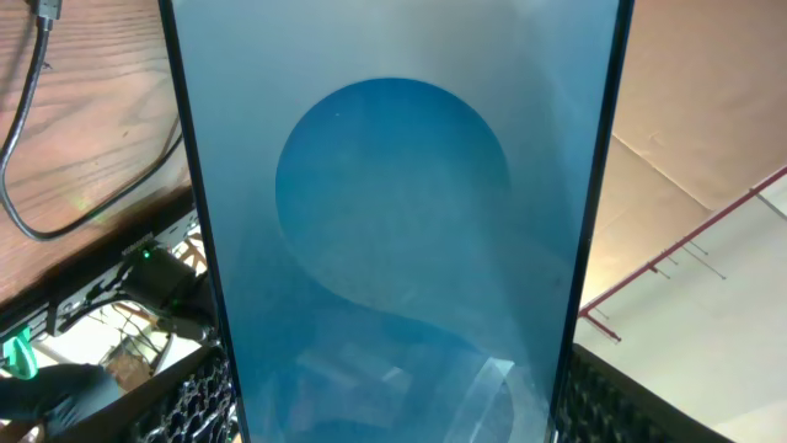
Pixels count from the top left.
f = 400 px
(1) Camera-to-slim black-framed teal-screen phone at pixel 397,121 range in millimeters?
Solution: 73 mm
(2) Horizontal and vertical move so the jaws point at the slim black-framed teal-screen phone at pixel 397,121 in millimeters?
Solution: right by 1 mm, then up by 57 mm
